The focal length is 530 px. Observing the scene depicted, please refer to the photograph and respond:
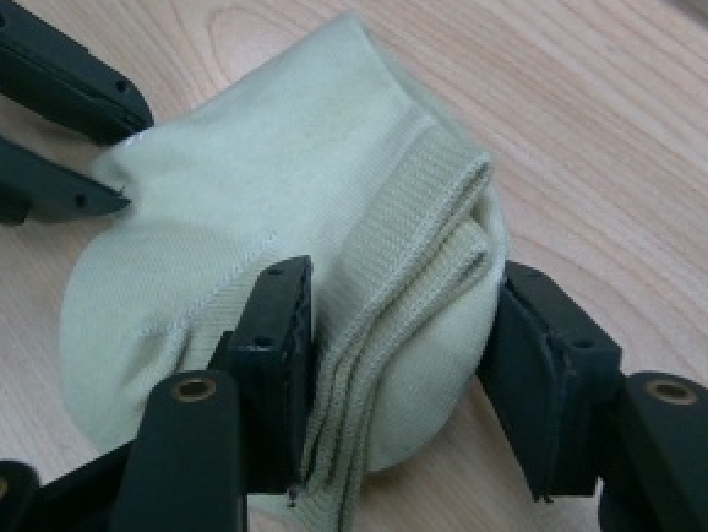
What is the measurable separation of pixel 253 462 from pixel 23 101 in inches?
4.52

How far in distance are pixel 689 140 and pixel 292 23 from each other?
0.106 metres

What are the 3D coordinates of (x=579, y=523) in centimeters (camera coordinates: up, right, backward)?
(-5.2, 4.6, -10.7)

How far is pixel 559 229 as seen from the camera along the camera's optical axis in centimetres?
12.4

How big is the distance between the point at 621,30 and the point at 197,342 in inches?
5.02

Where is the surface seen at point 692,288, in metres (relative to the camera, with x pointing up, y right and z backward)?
(-0.005, 0.074, -0.117)

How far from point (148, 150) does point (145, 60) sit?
0.172ft

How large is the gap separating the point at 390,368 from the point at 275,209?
0.121 ft

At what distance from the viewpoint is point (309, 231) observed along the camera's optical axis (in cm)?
9.7

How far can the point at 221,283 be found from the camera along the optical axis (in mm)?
96

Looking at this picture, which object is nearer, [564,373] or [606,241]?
[564,373]

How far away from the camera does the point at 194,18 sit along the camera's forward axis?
153 mm

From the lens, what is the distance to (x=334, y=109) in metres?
0.103

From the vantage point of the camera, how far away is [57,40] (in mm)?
128

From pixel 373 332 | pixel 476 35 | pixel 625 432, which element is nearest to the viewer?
pixel 625 432

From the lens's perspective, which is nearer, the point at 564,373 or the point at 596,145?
the point at 564,373

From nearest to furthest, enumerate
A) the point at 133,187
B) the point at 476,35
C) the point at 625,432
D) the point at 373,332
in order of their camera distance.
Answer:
the point at 625,432
the point at 373,332
the point at 133,187
the point at 476,35

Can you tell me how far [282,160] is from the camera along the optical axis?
4.06 inches

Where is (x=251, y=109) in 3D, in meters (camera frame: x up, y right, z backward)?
(0.032, -0.021, -0.110)

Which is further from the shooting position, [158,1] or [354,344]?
[158,1]

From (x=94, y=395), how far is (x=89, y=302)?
0.055 ft

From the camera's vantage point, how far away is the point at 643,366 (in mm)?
114

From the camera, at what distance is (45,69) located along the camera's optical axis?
125 millimetres
